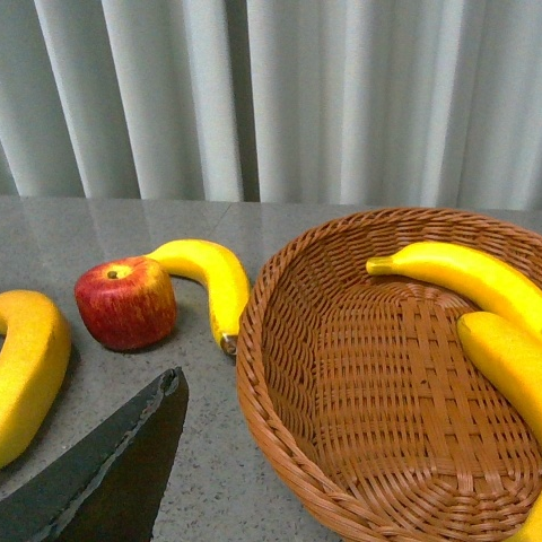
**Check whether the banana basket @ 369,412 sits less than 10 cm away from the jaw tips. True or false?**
False

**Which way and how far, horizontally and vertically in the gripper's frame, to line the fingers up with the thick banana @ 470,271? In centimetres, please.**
To center the thick banana @ 470,271 on the tool axis, the gripper moves 11.7 cm to the right and 11.4 cm down.

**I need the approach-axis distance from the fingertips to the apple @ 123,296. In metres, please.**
That'd be 0.199 m.

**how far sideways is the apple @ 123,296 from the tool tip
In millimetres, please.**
Roughly 152 mm to the left for the apple @ 123,296.

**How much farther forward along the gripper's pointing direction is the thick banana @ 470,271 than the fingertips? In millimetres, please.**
Still 251 mm.

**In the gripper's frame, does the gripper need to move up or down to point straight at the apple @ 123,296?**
To aim directly at the apple @ 123,296, the end effector must shift, in its own frame, down.

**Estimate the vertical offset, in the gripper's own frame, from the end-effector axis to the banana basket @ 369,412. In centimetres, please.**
For the arm to point straight at the banana basket @ 369,412, its up/down shift in the tool frame is 14.9 cm down.

